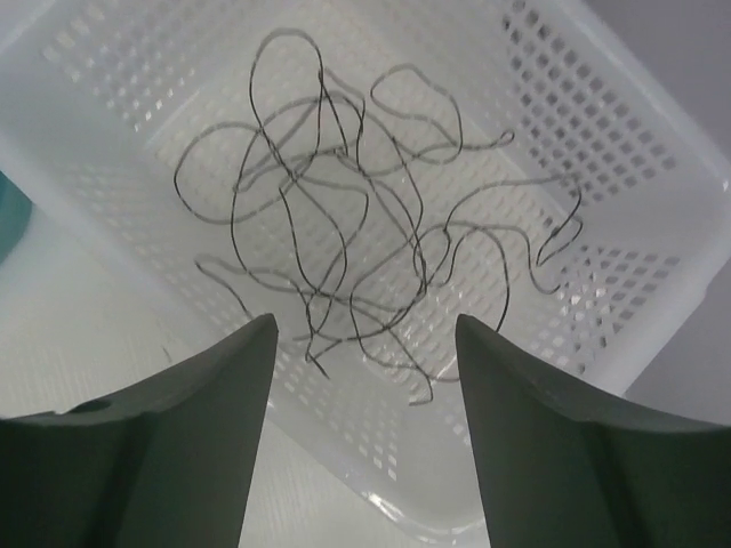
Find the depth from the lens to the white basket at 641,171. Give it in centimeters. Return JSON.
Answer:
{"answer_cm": 27.6}
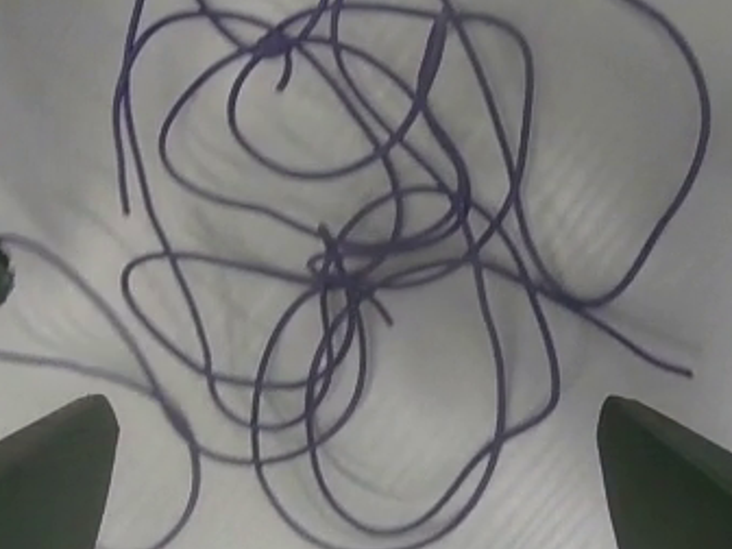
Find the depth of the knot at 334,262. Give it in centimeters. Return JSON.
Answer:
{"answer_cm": 22.8}
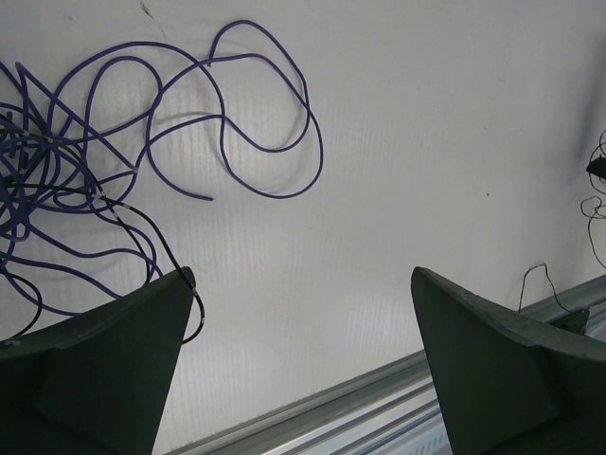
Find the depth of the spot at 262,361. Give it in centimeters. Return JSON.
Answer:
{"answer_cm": 28.0}
